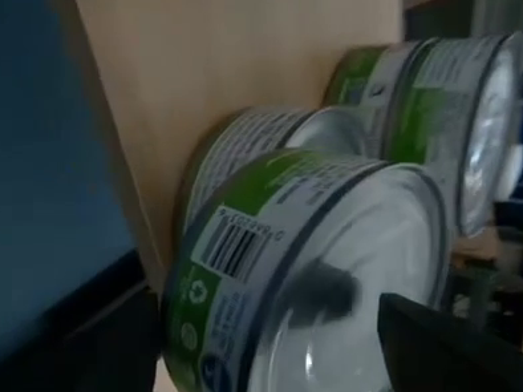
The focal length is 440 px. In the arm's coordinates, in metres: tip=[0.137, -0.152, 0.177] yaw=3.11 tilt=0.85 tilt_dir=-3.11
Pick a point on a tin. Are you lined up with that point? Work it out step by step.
Tin: at (319, 291)
Where the gripper would land if lowered straight down: (269, 307)
Error right in the image ≈ 0.001 m
Error up in the image ≈ 0.008 m
Image right, in the arm's axes = (cos(yaw), sin(yaw)) = (cos(3.11), sin(3.11)) = (-1.000, 0.032)
Image up, in the arm's axes = (-sin(yaw), cos(yaw)) = (-0.032, -1.000)
Move = error right · image right + error up · image up = 0.001 · (-1.000, 0.032) + 0.008 · (-0.032, -1.000) = (-0.001, -0.008) m
Goal = tip + move = (0.137, -0.152) + (-0.001, -0.008) = (0.136, -0.160) m
Distance to move = √((-0.001)² + (-0.008)²) = 0.008 m
Lined up (within 0.02 m)? 0.008 < 0.02, so yes
